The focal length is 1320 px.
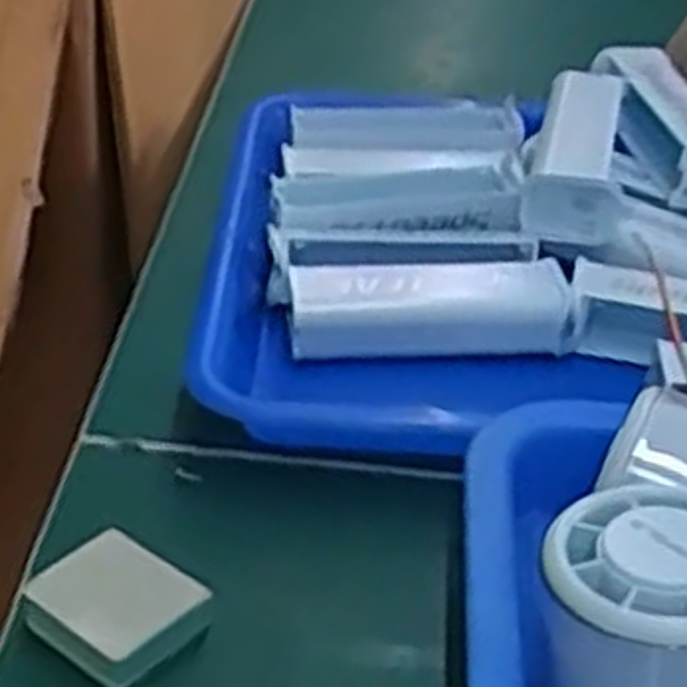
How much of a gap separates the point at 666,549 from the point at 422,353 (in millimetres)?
180

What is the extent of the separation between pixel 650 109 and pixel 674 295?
121mm

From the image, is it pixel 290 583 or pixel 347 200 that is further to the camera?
pixel 347 200

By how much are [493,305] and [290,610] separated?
6.03 inches

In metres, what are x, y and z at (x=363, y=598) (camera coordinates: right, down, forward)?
(0.006, 0.076, 0.393)

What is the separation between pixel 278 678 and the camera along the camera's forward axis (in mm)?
369

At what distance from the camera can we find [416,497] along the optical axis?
433 millimetres

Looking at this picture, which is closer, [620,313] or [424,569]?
[424,569]

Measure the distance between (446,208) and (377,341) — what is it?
8.1 cm

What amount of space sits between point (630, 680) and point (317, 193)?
0.274 m

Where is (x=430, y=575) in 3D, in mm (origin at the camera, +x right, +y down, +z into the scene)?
(27, 70, 400)

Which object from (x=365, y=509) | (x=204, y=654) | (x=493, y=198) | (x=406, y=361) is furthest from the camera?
(x=493, y=198)

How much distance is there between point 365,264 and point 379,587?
140mm

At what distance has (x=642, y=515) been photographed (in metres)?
0.332

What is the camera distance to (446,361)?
49.1 cm

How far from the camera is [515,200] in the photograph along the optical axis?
1.744 ft

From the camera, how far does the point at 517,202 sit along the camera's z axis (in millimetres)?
531

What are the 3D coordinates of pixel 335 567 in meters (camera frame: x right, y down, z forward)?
(-0.002, 0.069, 0.406)

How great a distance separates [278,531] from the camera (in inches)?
16.48

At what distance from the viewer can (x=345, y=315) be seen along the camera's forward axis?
1.537 feet

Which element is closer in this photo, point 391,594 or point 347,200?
point 391,594

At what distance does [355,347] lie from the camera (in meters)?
0.474

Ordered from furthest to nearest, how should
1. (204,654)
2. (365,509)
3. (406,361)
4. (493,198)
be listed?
(493,198)
(406,361)
(365,509)
(204,654)
